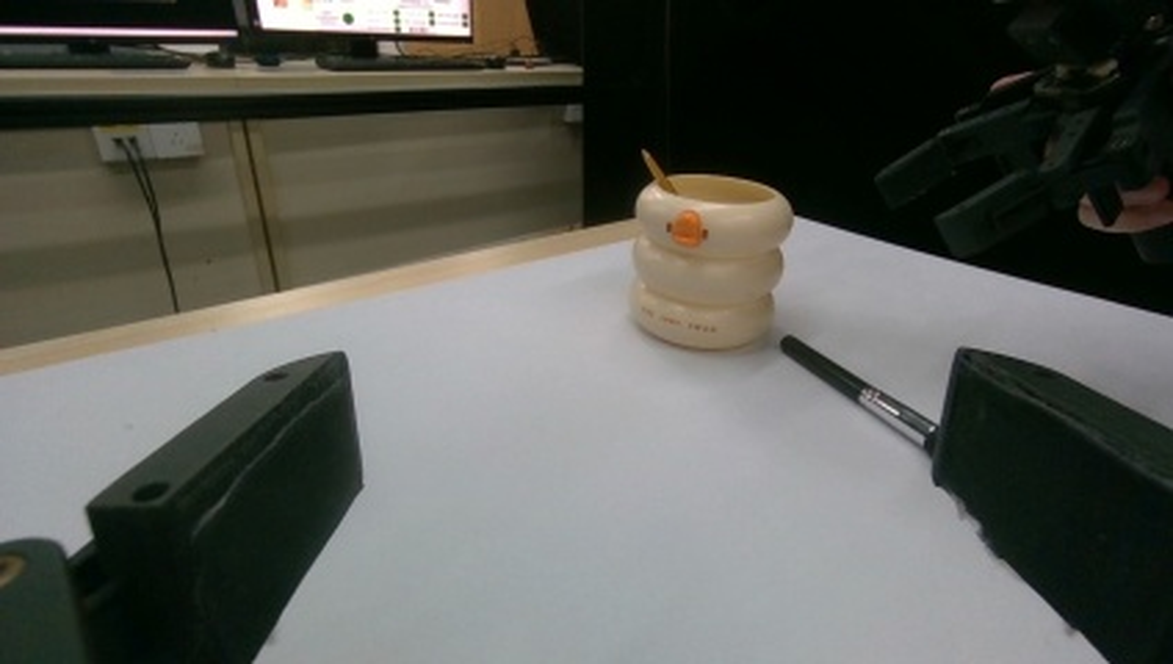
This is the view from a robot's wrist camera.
* **the cream holder seen at column 706, row 255 span across:** 95 mm.
